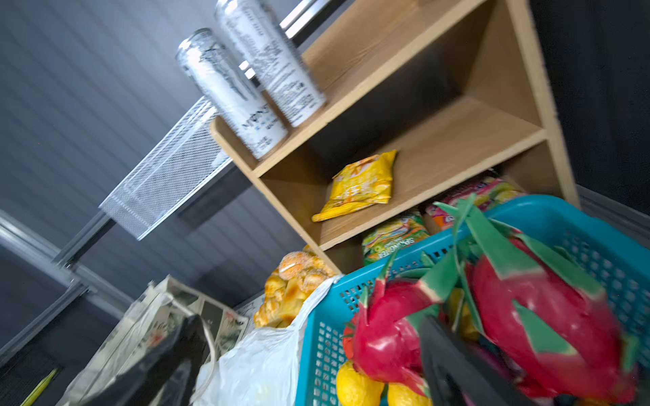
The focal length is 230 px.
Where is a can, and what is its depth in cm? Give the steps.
Pixel: (204, 57)
Edge pixels: (215, 106), (248, 79)
Apparent span = √((248 - 215)² + (106 - 79)²) = 43 px
Actual span ≈ 5.0 cm
Distance from the camera = focal length · actual span / apparent span = 230 · 5.0 / 43 = 26.7 cm
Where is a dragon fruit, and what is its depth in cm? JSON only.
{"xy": [538, 303], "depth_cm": 18.0}
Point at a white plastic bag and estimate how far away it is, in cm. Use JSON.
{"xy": [256, 375], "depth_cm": 37.2}
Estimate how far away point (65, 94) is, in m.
0.512
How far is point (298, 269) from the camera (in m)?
0.558
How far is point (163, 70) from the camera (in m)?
0.488
